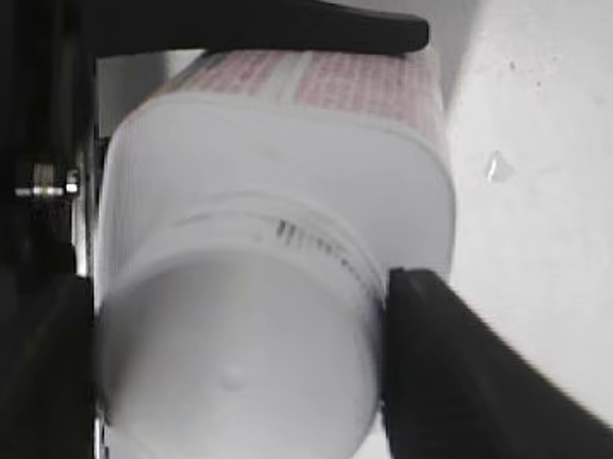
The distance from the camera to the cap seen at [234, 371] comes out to 10.8 centimetres.
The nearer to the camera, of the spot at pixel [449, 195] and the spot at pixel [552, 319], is the spot at pixel [449, 195].
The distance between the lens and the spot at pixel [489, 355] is 9.6 centimetres.
